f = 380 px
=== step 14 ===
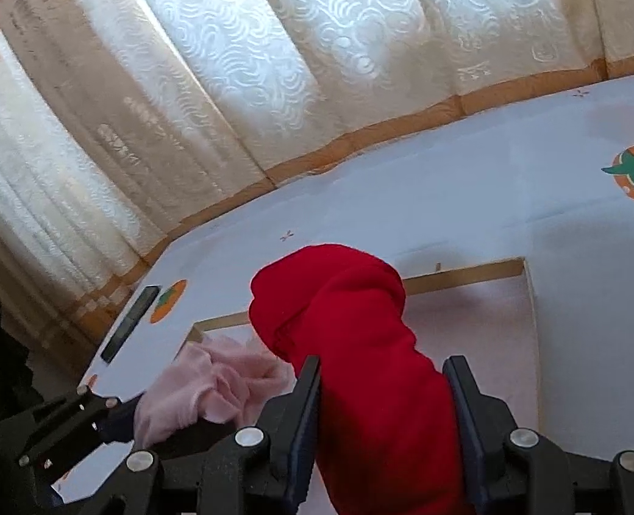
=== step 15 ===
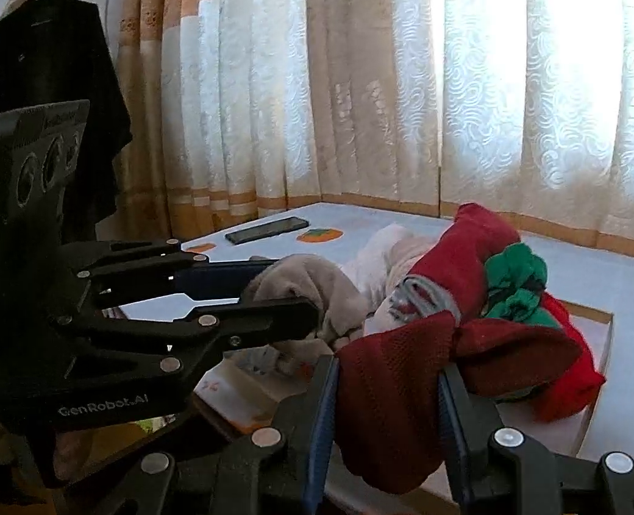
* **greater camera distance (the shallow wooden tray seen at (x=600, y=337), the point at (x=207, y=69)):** point at (x=207, y=69)
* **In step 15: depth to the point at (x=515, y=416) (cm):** 22.9
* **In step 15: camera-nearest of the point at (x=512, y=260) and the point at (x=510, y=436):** point at (x=510, y=436)
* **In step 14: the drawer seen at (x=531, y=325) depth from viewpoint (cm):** 17.4
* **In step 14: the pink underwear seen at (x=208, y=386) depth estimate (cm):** 14.9
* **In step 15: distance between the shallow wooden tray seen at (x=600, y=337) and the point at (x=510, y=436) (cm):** 33.4
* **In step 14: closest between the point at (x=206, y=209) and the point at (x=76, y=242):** point at (x=206, y=209)
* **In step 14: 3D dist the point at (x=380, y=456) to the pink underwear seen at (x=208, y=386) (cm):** 8.9
